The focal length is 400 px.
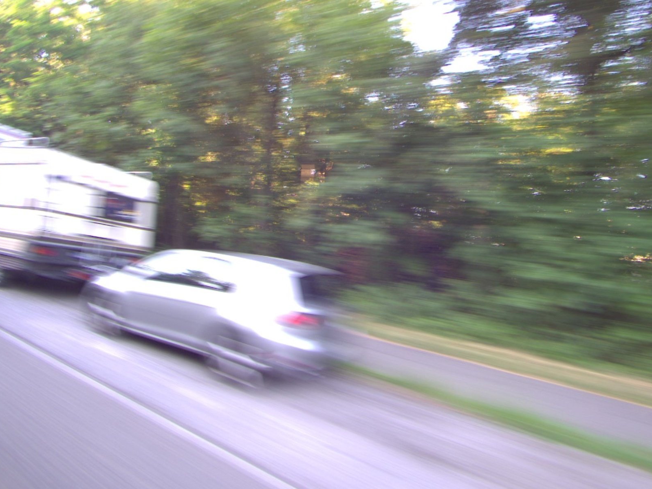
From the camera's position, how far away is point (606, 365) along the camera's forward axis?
6.93 metres

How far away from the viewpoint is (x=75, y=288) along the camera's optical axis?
1005 cm

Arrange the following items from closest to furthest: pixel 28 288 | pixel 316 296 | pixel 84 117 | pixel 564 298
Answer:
pixel 316 296 < pixel 564 298 < pixel 28 288 < pixel 84 117

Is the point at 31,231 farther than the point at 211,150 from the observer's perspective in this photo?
No

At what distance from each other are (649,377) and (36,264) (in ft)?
36.7

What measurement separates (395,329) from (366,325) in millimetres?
638

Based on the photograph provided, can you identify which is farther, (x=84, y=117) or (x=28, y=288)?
(x=84, y=117)

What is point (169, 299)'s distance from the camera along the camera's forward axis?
17.1 ft

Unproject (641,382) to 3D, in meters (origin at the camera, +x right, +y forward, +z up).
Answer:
(5.32, 6.41, -2.24)

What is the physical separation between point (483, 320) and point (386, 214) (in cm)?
335

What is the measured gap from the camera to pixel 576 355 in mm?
7031

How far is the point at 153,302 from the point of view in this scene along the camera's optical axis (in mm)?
5429

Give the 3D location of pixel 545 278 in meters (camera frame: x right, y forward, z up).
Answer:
(4.07, 7.21, -0.62)

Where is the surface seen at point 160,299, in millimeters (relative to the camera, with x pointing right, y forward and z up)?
(-2143, 5348, -694)

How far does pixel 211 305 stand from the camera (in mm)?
4914

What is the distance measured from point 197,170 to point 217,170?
3.56 feet

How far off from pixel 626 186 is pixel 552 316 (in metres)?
2.64

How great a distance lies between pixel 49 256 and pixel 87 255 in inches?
27.6

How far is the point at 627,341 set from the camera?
684 centimetres

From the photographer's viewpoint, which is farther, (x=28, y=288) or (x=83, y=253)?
(x=28, y=288)

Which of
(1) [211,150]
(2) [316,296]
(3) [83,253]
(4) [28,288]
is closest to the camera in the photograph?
(2) [316,296]

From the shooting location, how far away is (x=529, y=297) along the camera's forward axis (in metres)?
8.11

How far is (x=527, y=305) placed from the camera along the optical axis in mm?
7252
